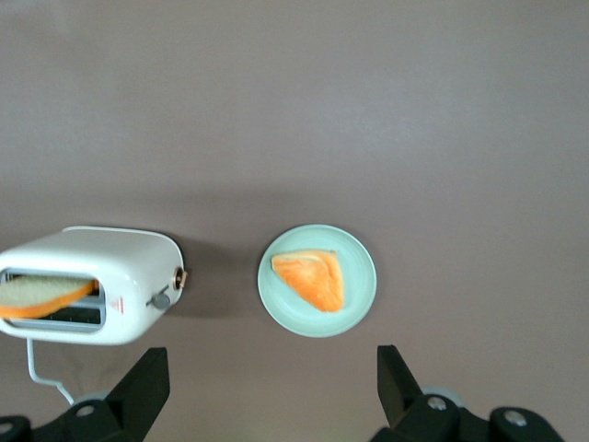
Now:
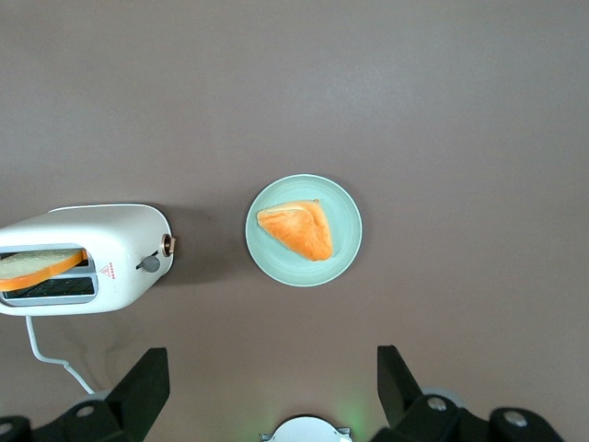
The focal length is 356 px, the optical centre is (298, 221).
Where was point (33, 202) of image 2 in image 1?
[51, 217]
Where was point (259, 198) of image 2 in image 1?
[276, 242]
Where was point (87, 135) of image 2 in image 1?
[114, 159]
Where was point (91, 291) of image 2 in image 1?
[97, 321]
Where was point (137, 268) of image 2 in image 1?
[147, 305]
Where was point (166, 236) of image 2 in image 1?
[178, 269]
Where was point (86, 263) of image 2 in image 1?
[96, 293]
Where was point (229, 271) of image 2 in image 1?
[236, 310]
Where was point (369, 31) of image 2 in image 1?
[406, 93]
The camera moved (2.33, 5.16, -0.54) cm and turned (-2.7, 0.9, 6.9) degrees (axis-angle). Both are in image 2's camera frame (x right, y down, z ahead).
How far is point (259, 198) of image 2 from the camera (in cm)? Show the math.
Same point in image 1: (276, 242)
Lens distortion: small
Without the rotation = (276, 242) rotated by (2.7, -0.9, -6.9) degrees = (272, 228)
Shift in y = 228 - 198 = 30 px
Pixels from centre = 228 - 221 = 7 px
Depth = (focal length · move down - pixels from centre · move ahead) / shift = (356 · 5.16 - 7 · (-0.54)) / 30 = (1836.96 - (-3.78)) / 30 = 1840.74 / 30 = 61.4 cm
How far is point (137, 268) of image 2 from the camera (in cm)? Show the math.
Same point in image 1: (147, 305)
Lens distortion: small
Without the rotation = (147, 305) rotated by (2.7, -0.9, -6.9) degrees = (152, 306)
Shift in y = 306 - 268 = 38 px
Pixels from centre = 306 - 221 = 85 px
Depth = (focal length · move down - pixels from centre · move ahead) / shift = (356 · 5.16 - 85 · (-0.54)) / 38 = (1836.96 - (-45.9)) / 38 = 1882.86 / 38 = 49.5 cm
